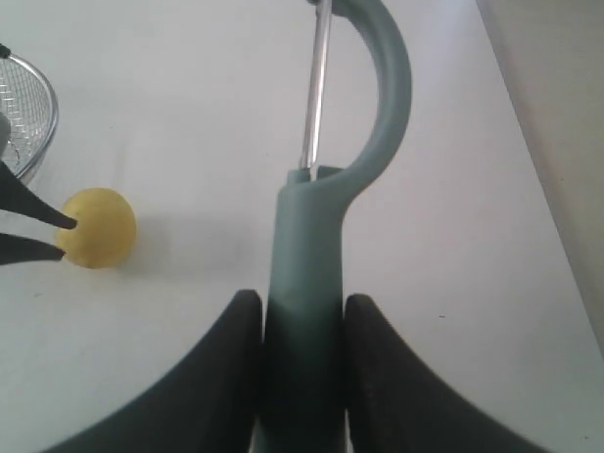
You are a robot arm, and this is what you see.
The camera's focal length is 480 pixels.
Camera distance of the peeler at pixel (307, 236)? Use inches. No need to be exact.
about 4 inches
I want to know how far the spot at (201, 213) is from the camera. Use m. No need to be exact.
about 0.43 metres
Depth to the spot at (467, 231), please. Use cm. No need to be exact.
about 45 centimetres
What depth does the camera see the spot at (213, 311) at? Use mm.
about 385 millimetres
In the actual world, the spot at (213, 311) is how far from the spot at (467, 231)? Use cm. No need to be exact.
about 24 centimetres
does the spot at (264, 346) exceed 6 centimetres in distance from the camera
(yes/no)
yes
